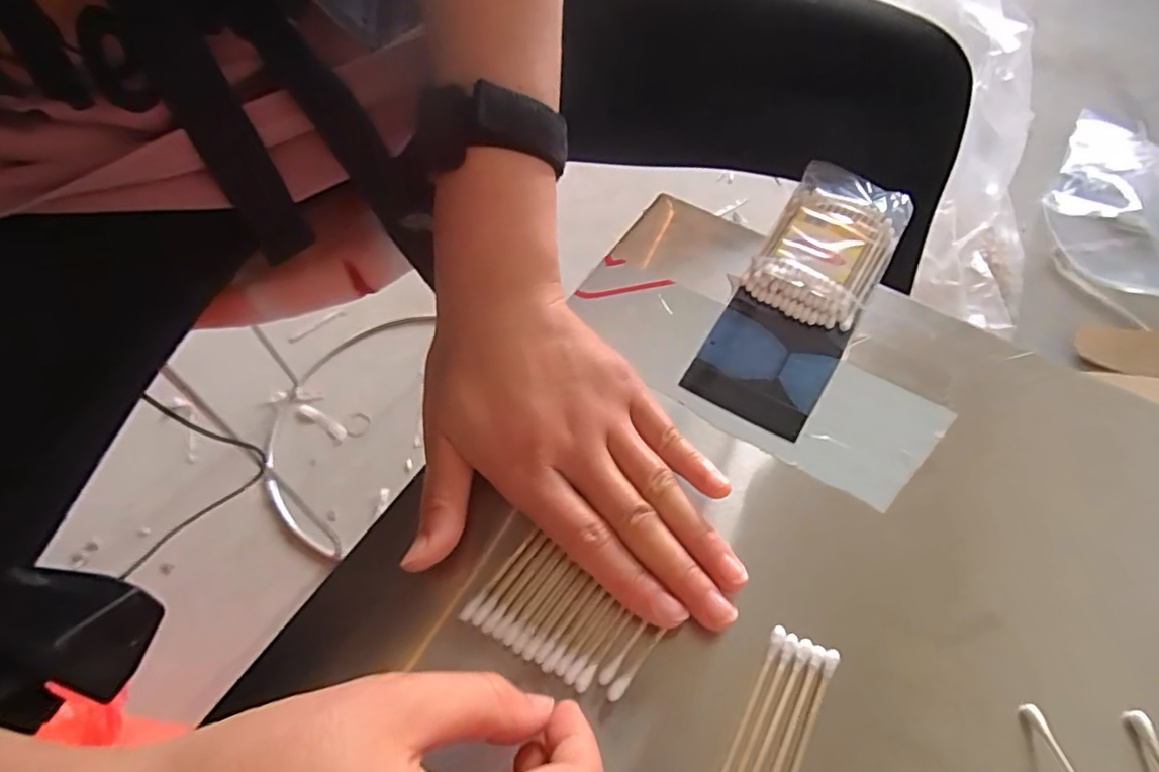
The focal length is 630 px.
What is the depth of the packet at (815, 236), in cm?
35.1
